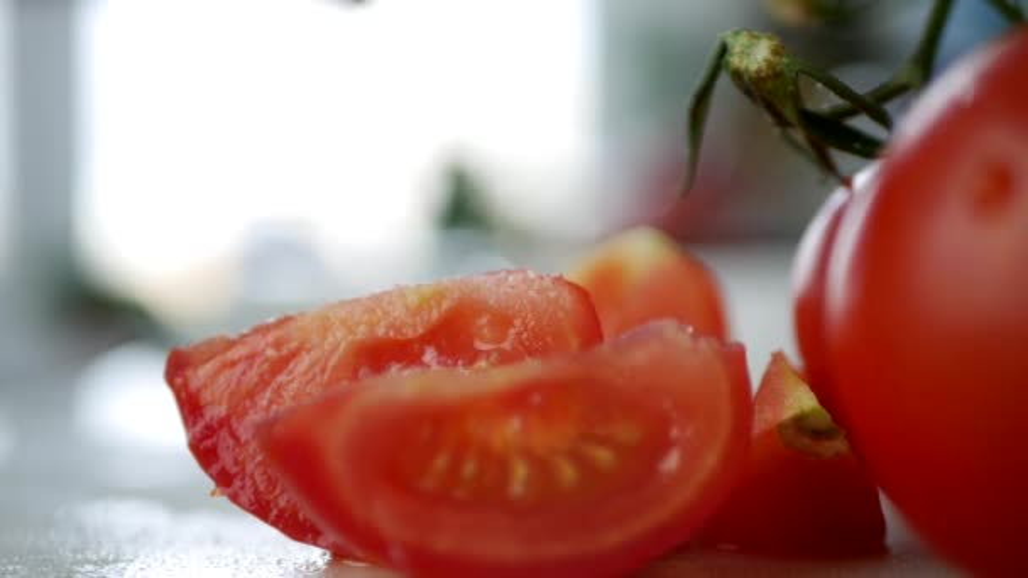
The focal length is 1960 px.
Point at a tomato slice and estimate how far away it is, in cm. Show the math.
Location: (352, 355)
Endpoints: (190, 430), (572, 284)
Apparent span = √((572 - 190)² + (430 - 284)²) = 409 px
Physical span ≈ 5.0 cm
Depth = focal length · physical span / apparent span = 1960 · 5.0 / 409 = 24.0 cm
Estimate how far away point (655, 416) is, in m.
0.220
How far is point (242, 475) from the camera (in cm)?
24.1
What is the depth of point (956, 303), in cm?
19.7
